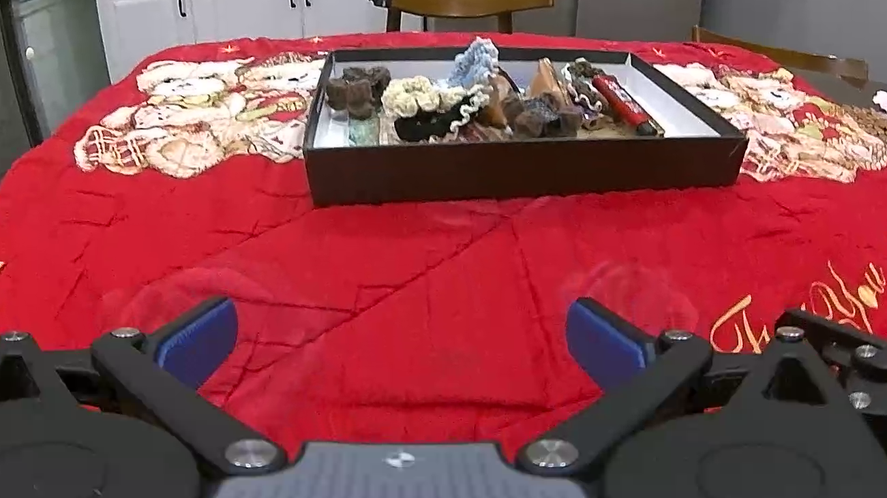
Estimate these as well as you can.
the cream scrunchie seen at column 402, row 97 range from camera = 0.376m
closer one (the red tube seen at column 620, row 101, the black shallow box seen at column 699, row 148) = the black shallow box
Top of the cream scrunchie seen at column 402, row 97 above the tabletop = 0.041m
